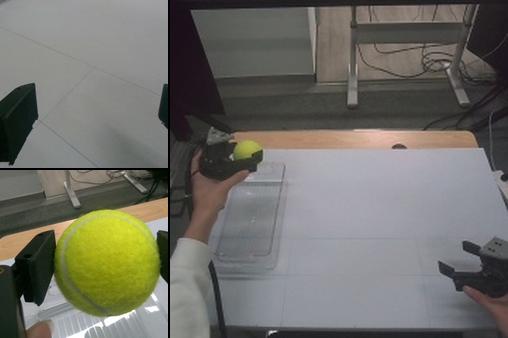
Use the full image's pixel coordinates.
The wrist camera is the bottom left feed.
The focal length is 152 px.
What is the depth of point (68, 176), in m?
1.60
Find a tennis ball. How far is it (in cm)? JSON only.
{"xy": [106, 262], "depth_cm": 8.3}
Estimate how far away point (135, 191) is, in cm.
175.6
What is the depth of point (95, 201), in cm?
160.6
